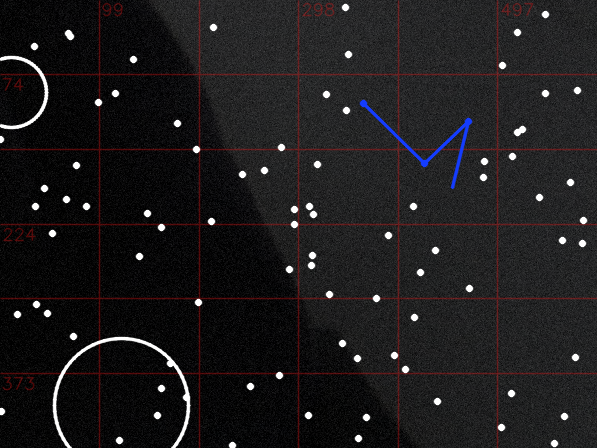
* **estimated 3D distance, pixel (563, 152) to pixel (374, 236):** 9 centimetres
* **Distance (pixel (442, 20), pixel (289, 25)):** 7 centimetres
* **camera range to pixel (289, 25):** 28 centimetres
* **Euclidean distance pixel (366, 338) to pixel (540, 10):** 17 centimetres
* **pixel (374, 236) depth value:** 27 centimetres
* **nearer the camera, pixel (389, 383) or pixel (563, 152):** pixel (389, 383)
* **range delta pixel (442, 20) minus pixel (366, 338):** 5 centimetres
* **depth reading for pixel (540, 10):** 32 centimetres
